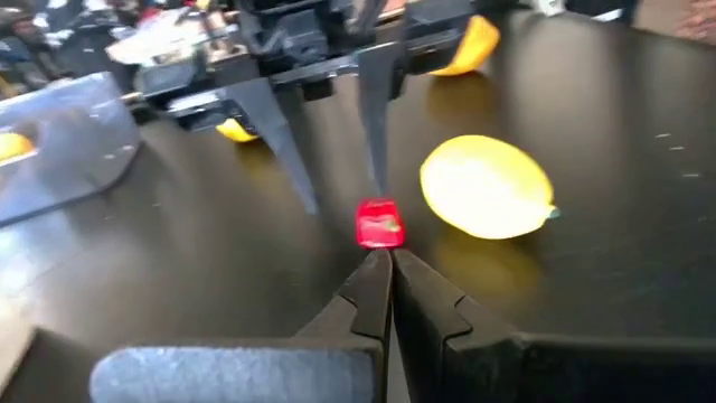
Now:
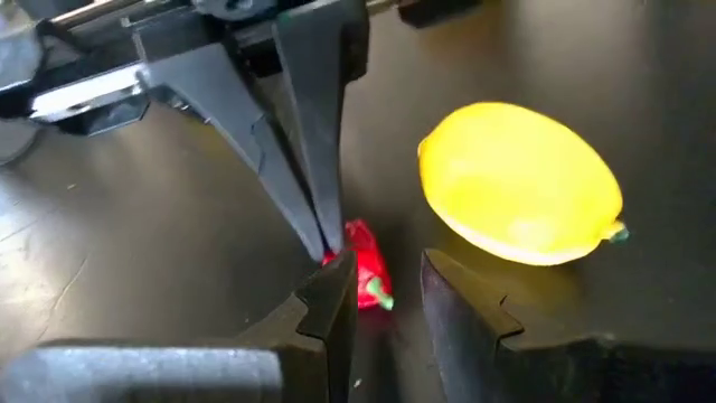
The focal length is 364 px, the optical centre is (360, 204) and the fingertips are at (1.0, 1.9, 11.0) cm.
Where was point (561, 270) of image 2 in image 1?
[521, 248]
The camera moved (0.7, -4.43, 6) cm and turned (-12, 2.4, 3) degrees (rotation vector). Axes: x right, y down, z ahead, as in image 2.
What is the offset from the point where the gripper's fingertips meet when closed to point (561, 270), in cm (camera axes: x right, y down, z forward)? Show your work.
In image 1: (521, 248)
Lens distortion: small
Without the rotation = (521, 248) rotated by (12, -2.4, -3) degrees = (503, 163)
Shift in y = 163 - 270 = -107 px
Pixels from centre = 163 - 204 = -41 px
Depth = (focal length * move down - pixels from centre * move ahead) / shift = (364 * (-4.43) - (-41) * 6) / (-107) = (-1612.52 - (-246)) / (-107) = -1366.52 / (-107) = 12.8 cm
Right of the camera = (x - centre x) * depth / focal length = (561 - 360) * 12.8 / 364 = 7.1 cm
Down from the camera = (y - centre y) * depth / focal length = (270 - 204) * 12.8 / 364 = 2.3 cm
From the fingertips = (right, down, depth) - fingertips = (7.1, 2.3, 12.8) - (1.0, 1.9, 11.0) = (6.1, 0.4, 1.8) cm
Between the fingers? no
